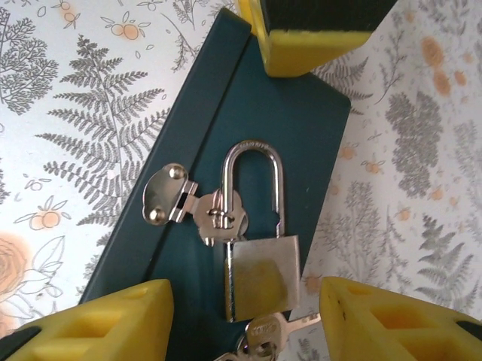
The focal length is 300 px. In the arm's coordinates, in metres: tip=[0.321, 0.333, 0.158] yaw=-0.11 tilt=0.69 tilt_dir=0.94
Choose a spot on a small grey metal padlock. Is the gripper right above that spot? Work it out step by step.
Small grey metal padlock: at (260, 274)
Where the gripper would land: (234, 286)
Gap right in the picture ≈ 0.010 m
Gap up in the picture ≈ 0.003 m
Picture right, in the arm's axes = (cos(yaw), sin(yaw)) = (cos(-0.11), sin(-0.11)) = (0.994, -0.110)
Picture up, in the arm's axes = (-sin(yaw), cos(yaw)) = (0.110, 0.994)
Move = gap right × picture right + gap up × picture up = 0.010 × (0.994, -0.110) + 0.003 × (0.110, 0.994) = (0.010, 0.002) m
Target = tip + move = (0.321, 0.333) + (0.010, 0.002) = (0.331, 0.335) m
Length of the move = √(0.010² + 0.002²) = 0.010 m
Lined up (within 0.02 m)? 0.010 < 0.02, so yes
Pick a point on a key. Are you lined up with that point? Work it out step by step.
Key: at (263, 338)
Where the gripper would land: (234, 286)
Gap right in the picture ≈ 0.013 m
Gap up in the picture ≈ -0.022 m
Picture right, in the arm's axes = (cos(yaw), sin(yaw)) = (cos(-0.11), sin(-0.11)) = (0.994, -0.110)
Picture up, in the arm's axes = (-sin(yaw), cos(yaw)) = (0.110, 0.994)
Move = gap right × picture right + gap up × picture up = 0.013 × (0.994, -0.110) + (-0.022) × (0.110, 0.994) = (0.011, -0.023) m
Target = tip + move = (0.321, 0.333) + (0.011, -0.023) = (0.332, 0.310) m
Length of the move = √(0.011² + (-0.023)²) = 0.025 m
Lined up (within 0.02 m)? 0.025 ≥ 0.02, so no
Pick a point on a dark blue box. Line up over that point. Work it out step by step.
Dark blue box: at (301, 150)
Where the gripper would land: (234, 286)
Gap right in the picture ≈ 0.035 m
Gap up in the picture ≈ 0.054 m
Picture right, in the arm's axes = (cos(yaw), sin(yaw)) = (cos(-0.11), sin(-0.11)) = (0.994, -0.110)
Picture up, in the arm's axes = (-sin(yaw), cos(yaw)) = (0.110, 0.994)
Move = gap right × picture right + gap up × picture up = 0.035 × (0.994, -0.110) + 0.054 × (0.110, 0.994) = (0.041, 0.050) m
Target = tip + move = (0.321, 0.333) + (0.041, 0.050) = (0.362, 0.383) m
Length of the move = √(0.041² + 0.050²) = 0.065 m
Already lined up (within 0.02 m)? 0.065 ≥ 0.02, so no
